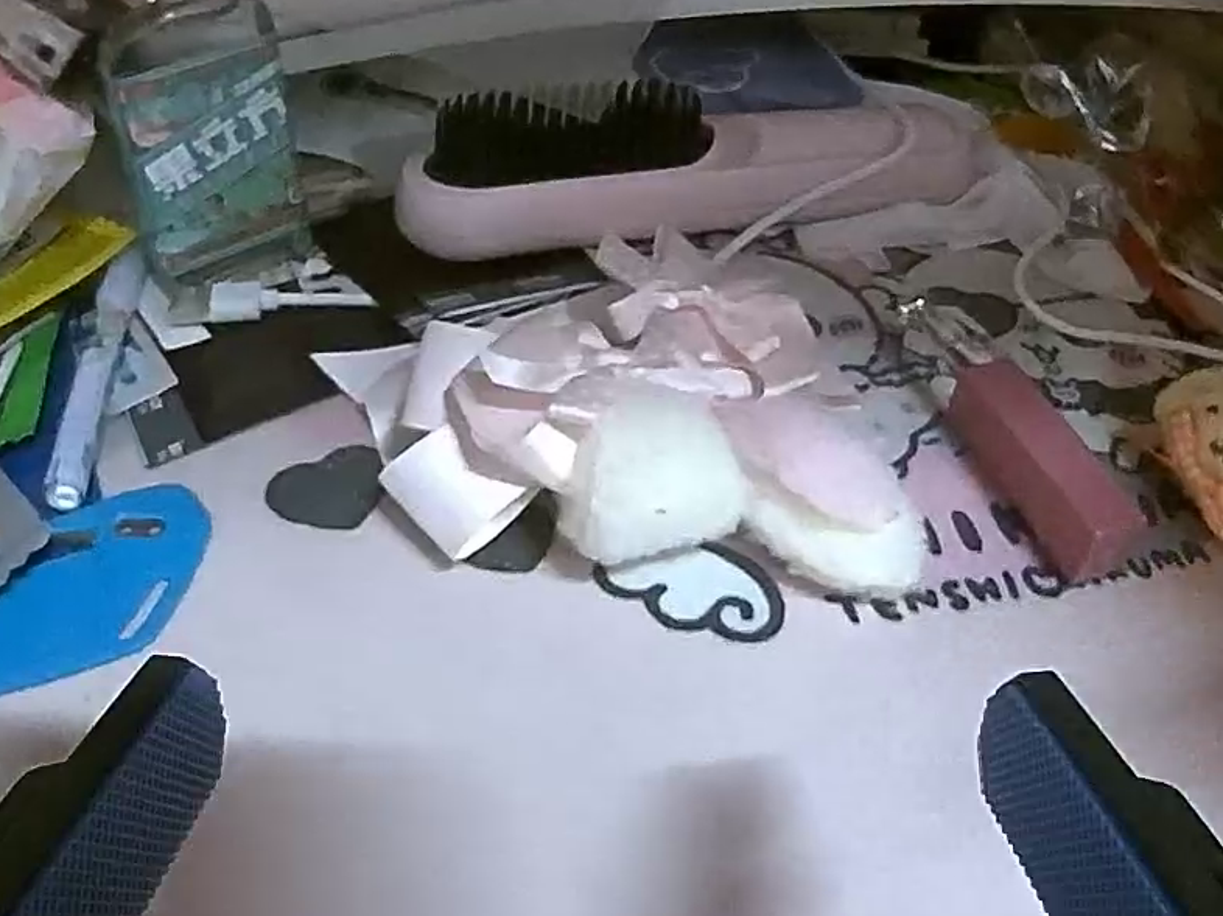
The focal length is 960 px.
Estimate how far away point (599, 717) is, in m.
0.172
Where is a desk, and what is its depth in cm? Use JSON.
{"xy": [593, 902], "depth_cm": 14.4}
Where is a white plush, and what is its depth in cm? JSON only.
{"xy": [671, 490], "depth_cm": 18.2}
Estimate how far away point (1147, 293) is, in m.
0.285
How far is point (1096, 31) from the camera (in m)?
0.314
